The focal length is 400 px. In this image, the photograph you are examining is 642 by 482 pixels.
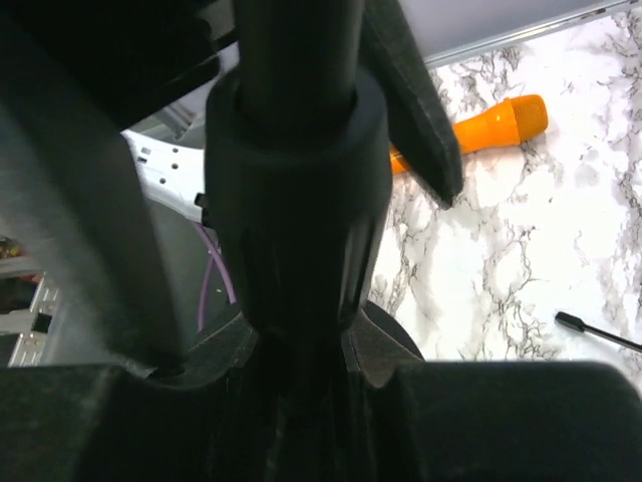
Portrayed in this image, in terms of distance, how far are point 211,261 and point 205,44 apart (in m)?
0.474

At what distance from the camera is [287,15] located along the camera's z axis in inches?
1.54

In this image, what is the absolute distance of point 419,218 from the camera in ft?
1.448

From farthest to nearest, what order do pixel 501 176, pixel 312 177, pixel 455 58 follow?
pixel 455 58 > pixel 501 176 > pixel 312 177

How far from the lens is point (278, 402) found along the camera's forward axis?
10.7cm

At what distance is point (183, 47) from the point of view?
0.099 meters

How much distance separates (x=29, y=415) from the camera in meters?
0.031

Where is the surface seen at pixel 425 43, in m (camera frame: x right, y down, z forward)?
(0.145, -0.283, 0.554)

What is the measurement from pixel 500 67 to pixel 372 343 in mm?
493

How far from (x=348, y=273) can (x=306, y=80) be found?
33mm

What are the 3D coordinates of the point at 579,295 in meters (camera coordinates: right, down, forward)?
(0.225, 0.046, 0.343)

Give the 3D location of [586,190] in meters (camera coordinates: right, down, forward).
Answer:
(0.252, -0.051, 0.374)

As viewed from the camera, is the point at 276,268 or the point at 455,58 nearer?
the point at 276,268

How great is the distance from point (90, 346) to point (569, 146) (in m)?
0.697

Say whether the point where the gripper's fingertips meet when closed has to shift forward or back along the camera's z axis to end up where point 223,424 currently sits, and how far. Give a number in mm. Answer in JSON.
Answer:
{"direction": "back", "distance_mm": 85}

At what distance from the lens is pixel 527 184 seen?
402 millimetres

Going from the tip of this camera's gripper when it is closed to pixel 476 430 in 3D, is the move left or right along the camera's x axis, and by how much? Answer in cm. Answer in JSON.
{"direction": "right", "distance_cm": 1.8}

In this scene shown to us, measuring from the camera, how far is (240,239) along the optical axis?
0.058m

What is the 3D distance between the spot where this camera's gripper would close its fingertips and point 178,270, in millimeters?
481

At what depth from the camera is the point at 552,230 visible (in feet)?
1.226

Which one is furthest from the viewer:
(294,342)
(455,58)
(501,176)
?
(455,58)

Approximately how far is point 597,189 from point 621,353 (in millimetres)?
152

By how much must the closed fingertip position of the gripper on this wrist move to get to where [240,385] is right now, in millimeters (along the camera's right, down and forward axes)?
(-10, 7, -74)

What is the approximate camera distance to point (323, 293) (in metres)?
0.069

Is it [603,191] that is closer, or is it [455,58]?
[603,191]

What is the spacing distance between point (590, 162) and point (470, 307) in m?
0.185

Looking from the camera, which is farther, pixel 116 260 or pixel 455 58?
pixel 455 58
